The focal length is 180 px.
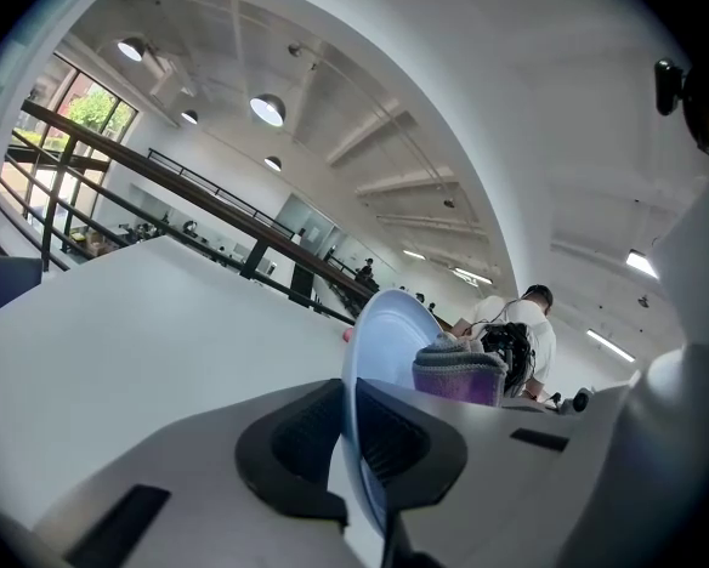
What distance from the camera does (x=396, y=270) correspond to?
6.207m

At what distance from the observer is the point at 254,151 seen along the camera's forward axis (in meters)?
4.384

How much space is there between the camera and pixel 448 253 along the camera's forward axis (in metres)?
5.411

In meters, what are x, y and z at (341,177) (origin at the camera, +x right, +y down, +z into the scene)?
(-0.401, -3.676, 5.827)

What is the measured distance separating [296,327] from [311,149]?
6342 millimetres

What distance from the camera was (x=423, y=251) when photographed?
5.901 meters

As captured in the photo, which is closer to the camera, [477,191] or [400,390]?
[400,390]

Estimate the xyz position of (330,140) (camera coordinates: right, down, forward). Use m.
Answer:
(-0.589, -3.948, 4.263)

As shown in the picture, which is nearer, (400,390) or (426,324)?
(400,390)

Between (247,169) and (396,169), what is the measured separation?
4.396m

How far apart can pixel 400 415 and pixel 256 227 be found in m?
0.907

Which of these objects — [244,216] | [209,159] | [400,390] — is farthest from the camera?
[209,159]

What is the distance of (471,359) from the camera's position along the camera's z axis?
0.114 meters

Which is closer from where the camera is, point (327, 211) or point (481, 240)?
point (481, 240)

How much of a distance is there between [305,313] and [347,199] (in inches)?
246.25

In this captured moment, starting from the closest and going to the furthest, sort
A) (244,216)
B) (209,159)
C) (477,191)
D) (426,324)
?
(426,324)
(244,216)
(477,191)
(209,159)

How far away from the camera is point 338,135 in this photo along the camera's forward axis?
395.8 centimetres

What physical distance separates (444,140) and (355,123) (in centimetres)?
342.0

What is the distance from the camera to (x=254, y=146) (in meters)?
4.308

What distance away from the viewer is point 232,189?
182.40 inches

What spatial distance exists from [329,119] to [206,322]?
5050mm

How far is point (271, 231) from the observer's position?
814 mm

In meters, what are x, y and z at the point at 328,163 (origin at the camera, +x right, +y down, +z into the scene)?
(-0.813, -4.015, 5.419)
